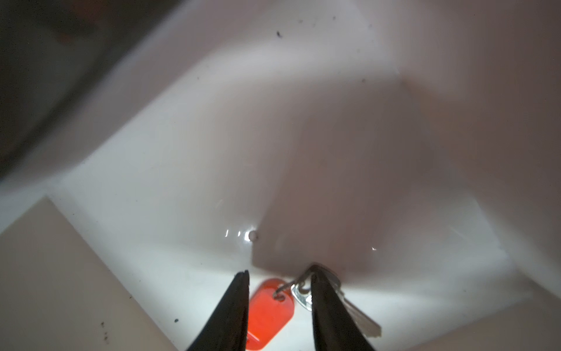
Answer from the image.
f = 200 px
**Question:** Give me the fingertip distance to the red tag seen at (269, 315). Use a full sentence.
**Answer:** Distance from the claw tips to the red tag seen at (269, 315) is estimated at 1.1 inches.

